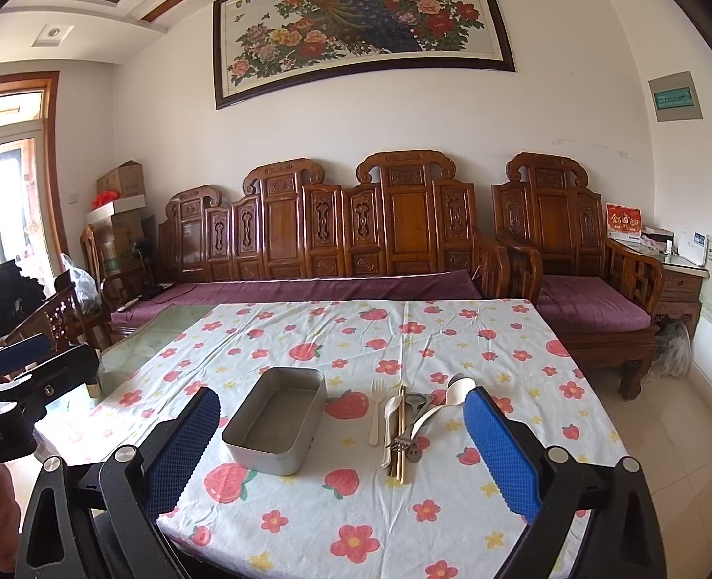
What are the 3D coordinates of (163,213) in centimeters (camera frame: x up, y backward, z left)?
(59.8, -188.3, 143.7)

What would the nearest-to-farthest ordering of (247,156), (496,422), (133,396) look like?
(496,422) → (133,396) → (247,156)

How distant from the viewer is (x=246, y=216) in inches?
67.15

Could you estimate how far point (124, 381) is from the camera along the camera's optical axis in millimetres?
595

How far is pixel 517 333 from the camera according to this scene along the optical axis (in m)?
0.678

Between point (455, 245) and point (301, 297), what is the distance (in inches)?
31.59

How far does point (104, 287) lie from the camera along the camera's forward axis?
4.607 ft

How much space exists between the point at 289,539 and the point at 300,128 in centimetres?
178.3

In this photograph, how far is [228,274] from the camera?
1771mm

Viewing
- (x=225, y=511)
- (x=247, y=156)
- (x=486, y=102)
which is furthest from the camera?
(x=247, y=156)

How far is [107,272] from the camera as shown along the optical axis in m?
1.588

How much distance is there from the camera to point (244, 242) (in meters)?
1.726

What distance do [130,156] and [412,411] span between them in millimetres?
2680

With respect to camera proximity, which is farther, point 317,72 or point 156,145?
point 156,145

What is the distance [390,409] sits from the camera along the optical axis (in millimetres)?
463

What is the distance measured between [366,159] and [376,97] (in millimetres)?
379

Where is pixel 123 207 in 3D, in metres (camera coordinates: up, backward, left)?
(0.604, -1.592, 1.605)

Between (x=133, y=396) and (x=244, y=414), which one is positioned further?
(x=133, y=396)

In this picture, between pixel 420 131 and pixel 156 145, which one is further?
pixel 156 145

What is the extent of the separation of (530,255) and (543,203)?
643 mm

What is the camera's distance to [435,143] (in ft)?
4.690

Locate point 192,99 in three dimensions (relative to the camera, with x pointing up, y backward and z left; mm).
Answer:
(1347, -1559, 1101)

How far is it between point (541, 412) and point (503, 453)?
1.528 feet
